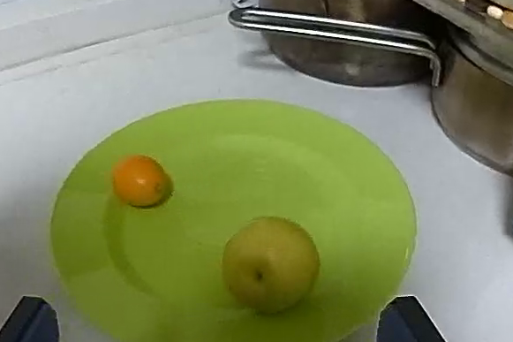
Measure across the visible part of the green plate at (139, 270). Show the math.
True size ≈ 21.6 cm
Opposite edges: (50, 233), (415, 233)
Size in pixels = 415 − 50 = 365 px
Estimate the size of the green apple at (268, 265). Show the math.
True size ≈ 4.8 cm
Opposite edges: (233, 295), (308, 234)
Size in pixels = √((308 − 233)² + (295 − 234)²) = 97 px
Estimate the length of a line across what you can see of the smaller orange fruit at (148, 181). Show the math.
True size ≈ 3.7 cm
Opposite edges: (112, 181), (170, 181)
Size in pixels = 170 − 112 = 58 px
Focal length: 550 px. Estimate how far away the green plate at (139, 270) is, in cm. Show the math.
Depth = focal length × true size / size in pixels = 550 × 21.6 / 365 = 32.5 cm
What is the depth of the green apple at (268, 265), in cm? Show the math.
Depth = focal length × true size / size in pixels = 550 × 4.8 / 97 = 27.2 cm
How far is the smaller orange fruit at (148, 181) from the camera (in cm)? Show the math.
Depth = focal length × true size / size in pixels = 550 × 3.7 / 58 = 35.1 cm
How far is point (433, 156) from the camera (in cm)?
38.6
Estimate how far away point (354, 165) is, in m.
0.36
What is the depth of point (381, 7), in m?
0.41
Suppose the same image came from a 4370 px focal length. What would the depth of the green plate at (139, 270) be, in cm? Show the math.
Depth = focal length × true size / size in pixels = 4370 × 21.6 / 365 = 258.6 cm
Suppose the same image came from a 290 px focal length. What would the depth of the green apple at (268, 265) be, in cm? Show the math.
Depth = focal length × true size / size in pixels = 290 × 4.8 / 97 = 14.4 cm
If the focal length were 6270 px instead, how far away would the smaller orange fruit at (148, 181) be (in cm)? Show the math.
Depth = focal length × true size / size in pixels = 6270 × 3.7 / 58 = 400.0 cm
